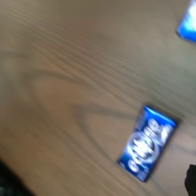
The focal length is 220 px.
Which has the larger distance to the camera, the spot at (x=91, y=74) or the spot at (x=6, y=108)?
Options: the spot at (x=6, y=108) | the spot at (x=91, y=74)
Answer: the spot at (x=6, y=108)
what depth is the spot at (x=94, y=110) at
Options: 58.3 centimeters | 122.0 centimeters | 255.4 centimeters | 27.9 centimeters
Answer: 27.9 centimeters
Estimate the distance that separates the spot at (x=104, y=139) and the spot at (x=139, y=46).
Options: 4.3 centimeters | 7.2 centimeters | 12.0 centimeters | 2.6 centimeters
Answer: 12.0 centimeters
What is the true 3D distance from the spot at (x=94, y=110) to the spot at (x=123, y=33)?
Options: 10.2 centimeters | 3.4 centimeters | 5.9 centimeters | 17.6 centimeters
Answer: 10.2 centimeters
What is the true 3D distance from the spot at (x=6, y=108) to the spot at (x=125, y=66)?
Options: 23.0 centimeters | 41.4 centimeters
Answer: 23.0 centimeters
Tell me the distance between the camera and the spot at (x=104, y=139).
Options: 27.3 centimeters | 12.6 centimeters
Answer: 27.3 centimeters
At what distance from the camera does the spot at (x=123, y=33) appear?
Options: 15.3 centimeters | 25.2 centimeters
Answer: 25.2 centimeters
